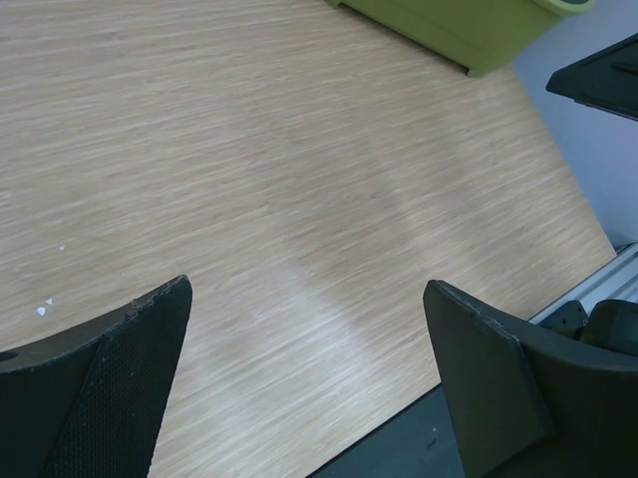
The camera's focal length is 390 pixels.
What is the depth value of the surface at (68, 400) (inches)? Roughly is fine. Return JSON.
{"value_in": 3}
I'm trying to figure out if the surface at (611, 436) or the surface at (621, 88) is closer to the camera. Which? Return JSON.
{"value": "surface at (611, 436)"}
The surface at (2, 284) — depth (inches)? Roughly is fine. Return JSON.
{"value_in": 14}
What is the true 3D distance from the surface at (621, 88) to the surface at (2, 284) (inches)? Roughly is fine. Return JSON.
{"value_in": 20}
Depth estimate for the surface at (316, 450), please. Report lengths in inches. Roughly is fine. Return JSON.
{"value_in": 16}
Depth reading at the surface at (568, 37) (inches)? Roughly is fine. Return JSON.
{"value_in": 25}
